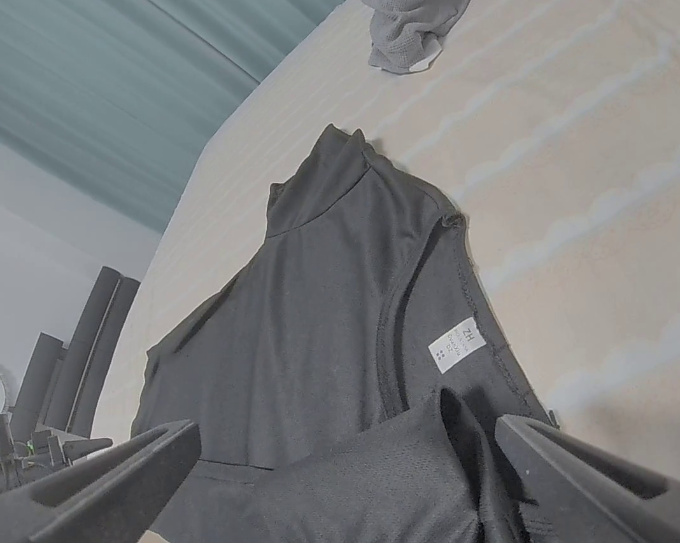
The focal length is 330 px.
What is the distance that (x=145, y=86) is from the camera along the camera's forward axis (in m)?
1.51

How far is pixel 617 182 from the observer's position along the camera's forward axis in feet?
0.47

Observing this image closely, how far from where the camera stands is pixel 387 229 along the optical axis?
0.855ft

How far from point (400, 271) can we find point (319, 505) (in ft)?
0.54

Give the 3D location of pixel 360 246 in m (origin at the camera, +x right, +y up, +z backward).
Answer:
(0.017, 0.021, -0.270)

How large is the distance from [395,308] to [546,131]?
160 millimetres

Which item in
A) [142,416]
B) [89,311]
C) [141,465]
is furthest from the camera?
[89,311]

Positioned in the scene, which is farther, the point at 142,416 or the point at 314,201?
the point at 142,416

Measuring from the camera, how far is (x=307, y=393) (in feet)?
0.79

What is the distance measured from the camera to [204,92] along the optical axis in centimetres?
156.0

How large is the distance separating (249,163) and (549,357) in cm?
67.1

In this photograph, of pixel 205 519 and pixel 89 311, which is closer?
pixel 205 519

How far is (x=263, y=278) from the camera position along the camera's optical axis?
0.37 m

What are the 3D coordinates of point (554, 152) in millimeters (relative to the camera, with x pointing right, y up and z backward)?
(138, 75, -181)

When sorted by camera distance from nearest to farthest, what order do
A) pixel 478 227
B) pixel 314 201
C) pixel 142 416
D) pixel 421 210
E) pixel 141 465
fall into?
pixel 141 465 → pixel 478 227 → pixel 421 210 → pixel 314 201 → pixel 142 416

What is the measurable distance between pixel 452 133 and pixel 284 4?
1467mm

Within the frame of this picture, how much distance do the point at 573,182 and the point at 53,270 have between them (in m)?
2.77

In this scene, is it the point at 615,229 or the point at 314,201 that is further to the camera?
the point at 314,201

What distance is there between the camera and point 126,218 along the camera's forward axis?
235.7cm

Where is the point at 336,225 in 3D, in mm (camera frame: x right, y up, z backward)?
(-3, 44, -311)

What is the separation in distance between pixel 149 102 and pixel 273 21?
0.87m

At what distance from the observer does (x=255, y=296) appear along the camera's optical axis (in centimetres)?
36.3

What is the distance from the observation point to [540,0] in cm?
24.4
